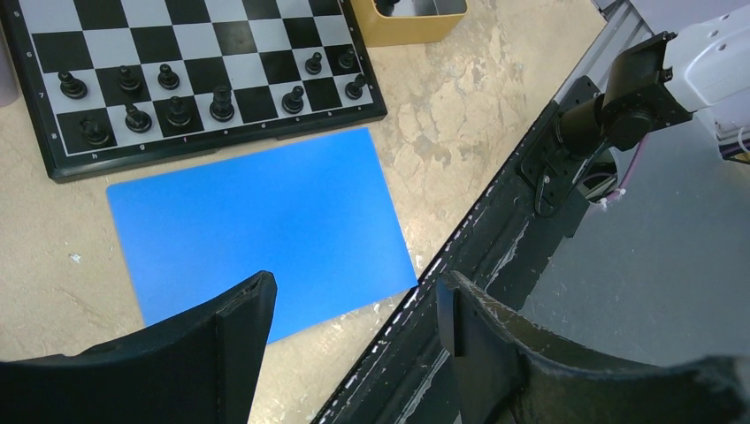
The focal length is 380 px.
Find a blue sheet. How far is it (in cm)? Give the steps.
Pixel: (282, 211)
Endpoints: (131, 277), (395, 216)
Size in the image = √((395 - 131)² + (277 - 216)²) = 271 px
Physical size ≈ 22.5 cm
Distance = focal length · physical size / size in the image = 380 · 22.5 / 271 = 31.5 cm
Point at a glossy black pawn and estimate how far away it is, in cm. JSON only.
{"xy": [73, 88], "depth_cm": 27.6}
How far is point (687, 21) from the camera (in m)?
0.566
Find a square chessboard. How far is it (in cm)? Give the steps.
Pixel: (238, 46)
Endpoints: (24, 91), (357, 28)
Size in the image = √((357 - 24)² + (91 - 28)²) = 339 px
Physical size ≈ 27.8 cm
Distance = focal length · physical size / size in the image = 380 · 27.8 / 339 = 31.2 cm
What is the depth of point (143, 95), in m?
0.298
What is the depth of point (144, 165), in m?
0.301
